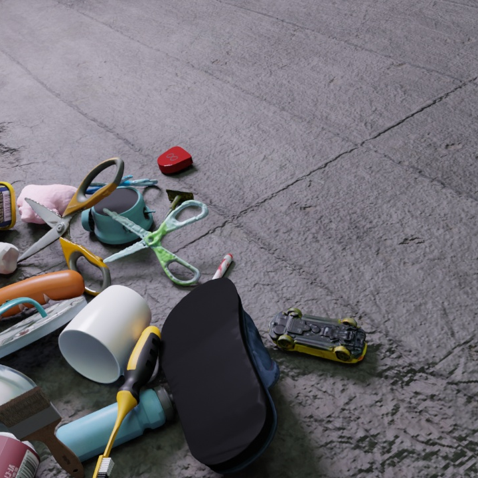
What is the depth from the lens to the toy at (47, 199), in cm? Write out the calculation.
Opposite edges: (16, 201), (71, 199)
True size parallel to the image plane ≈ 8.6 cm
Size in pixels = √((71 − 16)² + (201 − 199)²) = 55 px
Focal length ≈ 610 px
Distance = focal length × true size / size in pixels = 610 × 8.6 / 55 = 95.4 cm
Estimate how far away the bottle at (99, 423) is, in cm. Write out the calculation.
Opposite edges: (63, 444), (170, 398)
True size parallel to the image plane ≈ 12.0 cm
Size in pixels = √((170 − 63)² + (444 − 398)²) = 116 px
Distance = focal length × true size / size in pixels = 610 × 12.0 / 116 = 63.1 cm
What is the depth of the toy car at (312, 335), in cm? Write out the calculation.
Opposite edges: (269, 326), (366, 343)
True size parallel to the image plane ≈ 10.8 cm
Size in pixels = √((366 − 269)² + (343 − 326)²) = 98 px
Distance = focal length × true size / size in pixels = 610 × 10.8 / 98 = 67.2 cm
